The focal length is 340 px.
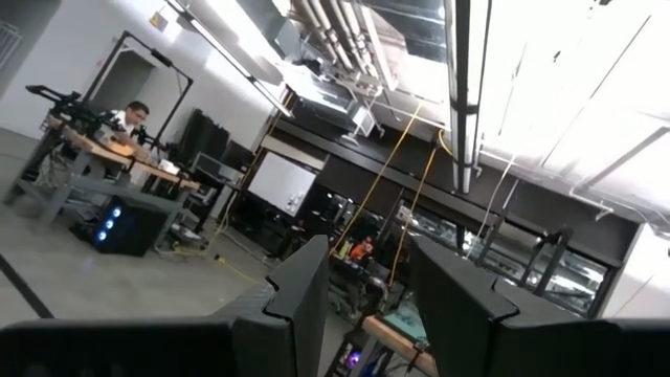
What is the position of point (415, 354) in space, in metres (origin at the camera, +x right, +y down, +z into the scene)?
(0.430, 0.914, 1.896)

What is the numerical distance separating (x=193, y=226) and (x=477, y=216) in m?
4.113

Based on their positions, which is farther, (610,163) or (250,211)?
(250,211)

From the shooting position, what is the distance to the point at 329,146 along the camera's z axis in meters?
5.823

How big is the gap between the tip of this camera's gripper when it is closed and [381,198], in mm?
5394

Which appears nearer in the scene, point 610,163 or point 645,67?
point 645,67

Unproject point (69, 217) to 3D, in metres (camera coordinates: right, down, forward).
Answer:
(-2.481, 0.235, 3.095)

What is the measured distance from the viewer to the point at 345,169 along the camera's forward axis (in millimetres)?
5683

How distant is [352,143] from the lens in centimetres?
574.0

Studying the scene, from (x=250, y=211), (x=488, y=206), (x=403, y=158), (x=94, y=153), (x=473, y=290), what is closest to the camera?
(x=473, y=290)

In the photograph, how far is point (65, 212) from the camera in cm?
309.0

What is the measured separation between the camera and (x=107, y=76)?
3472 mm

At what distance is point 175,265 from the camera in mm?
3483

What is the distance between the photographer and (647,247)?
4.401m

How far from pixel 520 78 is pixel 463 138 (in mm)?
792

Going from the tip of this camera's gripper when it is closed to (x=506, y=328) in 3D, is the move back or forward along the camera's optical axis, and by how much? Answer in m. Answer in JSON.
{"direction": "back", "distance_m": 0.053}

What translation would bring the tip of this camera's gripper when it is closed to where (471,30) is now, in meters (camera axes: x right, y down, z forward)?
(0.659, -0.828, 1.583)

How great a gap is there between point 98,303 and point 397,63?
3.606m

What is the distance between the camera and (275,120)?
6145mm

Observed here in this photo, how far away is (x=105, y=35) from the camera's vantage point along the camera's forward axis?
4042 millimetres

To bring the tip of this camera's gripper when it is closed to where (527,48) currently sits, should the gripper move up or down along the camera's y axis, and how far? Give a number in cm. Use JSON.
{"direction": "up", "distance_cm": 118.1}

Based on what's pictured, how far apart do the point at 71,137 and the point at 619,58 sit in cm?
424.3

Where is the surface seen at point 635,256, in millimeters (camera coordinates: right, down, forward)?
(3959, 855, 4465)

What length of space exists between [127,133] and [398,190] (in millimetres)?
3750

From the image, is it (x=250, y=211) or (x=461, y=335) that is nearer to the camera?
(x=461, y=335)

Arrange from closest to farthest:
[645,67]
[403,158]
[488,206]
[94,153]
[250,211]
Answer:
[645,67]
[94,153]
[488,206]
[403,158]
[250,211]

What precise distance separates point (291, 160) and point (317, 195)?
81.7cm
